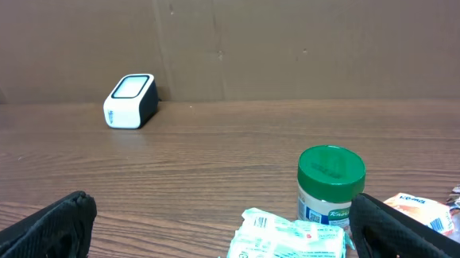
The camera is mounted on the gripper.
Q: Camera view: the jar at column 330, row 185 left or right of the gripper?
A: Pretty sure it's right.
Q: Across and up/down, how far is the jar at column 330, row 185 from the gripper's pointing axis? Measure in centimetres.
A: Go 9.5 centimetres to the right and 8.8 centimetres down.
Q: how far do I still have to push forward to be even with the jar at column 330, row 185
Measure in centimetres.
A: 11.8 centimetres.
